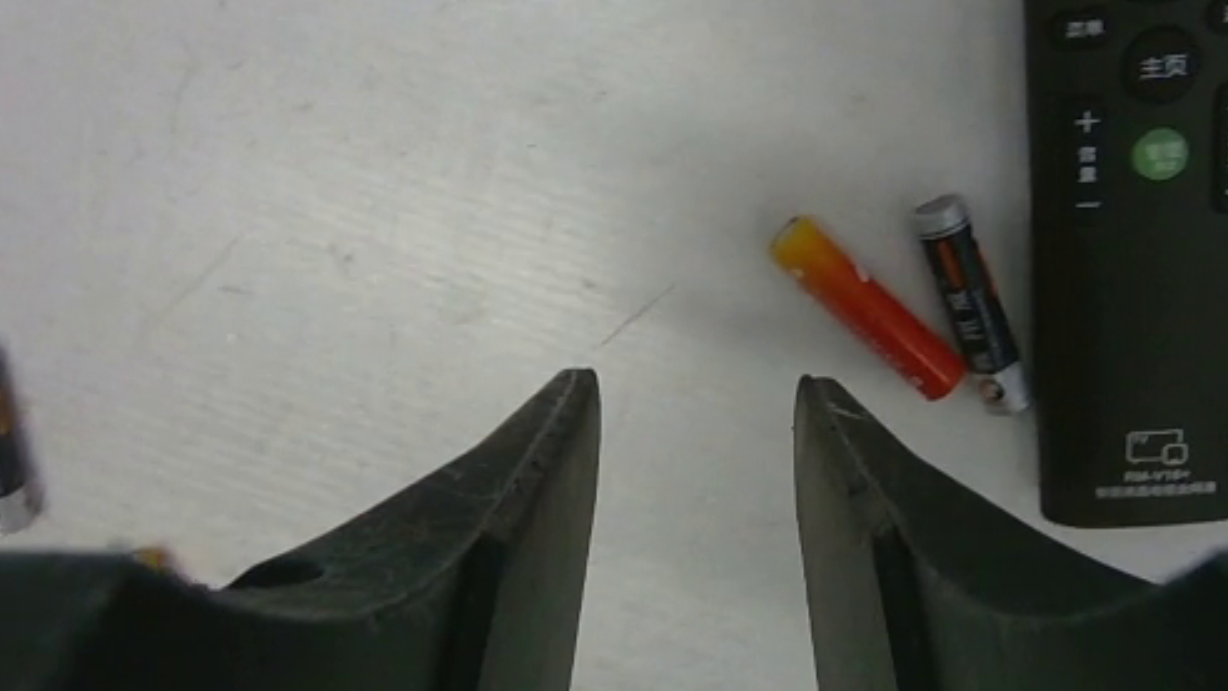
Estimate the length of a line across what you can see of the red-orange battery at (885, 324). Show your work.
Actual size ≈ 4.3 cm
Endpoints: (782, 230), (953, 387)
Apparent size = √((953 − 782)² + (387 − 230)²) = 232 px
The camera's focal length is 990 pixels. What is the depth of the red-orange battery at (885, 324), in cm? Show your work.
Depth = focal length × actual size / apparent size = 990 × 4.3 / 232 = 18.3 cm
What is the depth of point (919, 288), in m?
0.187
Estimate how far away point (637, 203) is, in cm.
18.6
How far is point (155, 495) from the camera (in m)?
0.215
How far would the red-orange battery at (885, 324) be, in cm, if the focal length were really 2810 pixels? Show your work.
Depth = focal length × actual size / apparent size = 2810 × 4.3 / 232 = 52.1 cm
